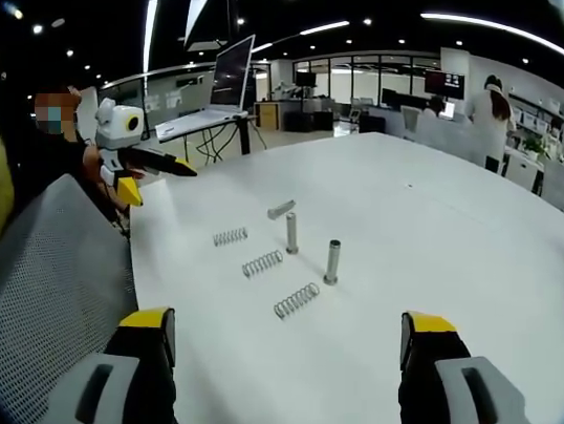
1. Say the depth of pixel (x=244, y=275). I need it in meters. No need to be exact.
0.27
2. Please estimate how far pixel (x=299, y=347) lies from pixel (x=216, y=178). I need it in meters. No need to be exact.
0.47
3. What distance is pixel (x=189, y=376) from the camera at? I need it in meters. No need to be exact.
0.15
